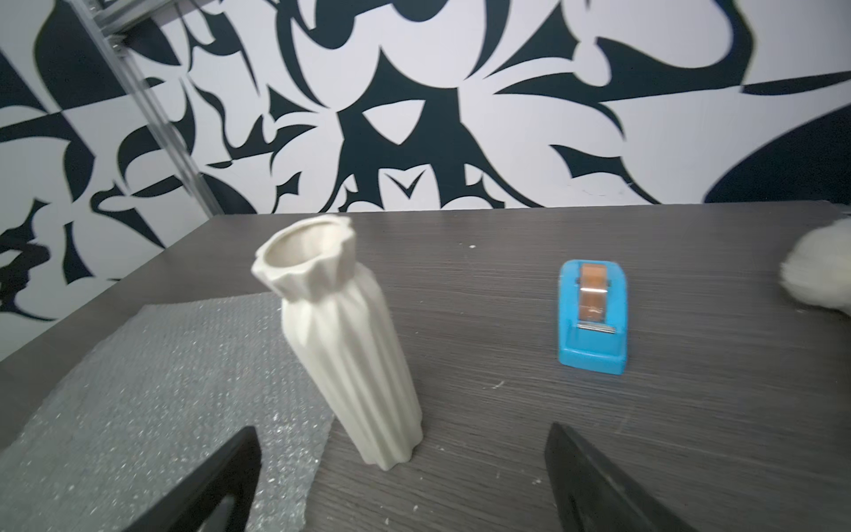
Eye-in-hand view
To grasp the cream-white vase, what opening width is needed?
0.054 m
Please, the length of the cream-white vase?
0.183 m
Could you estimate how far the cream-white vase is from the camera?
0.154 m
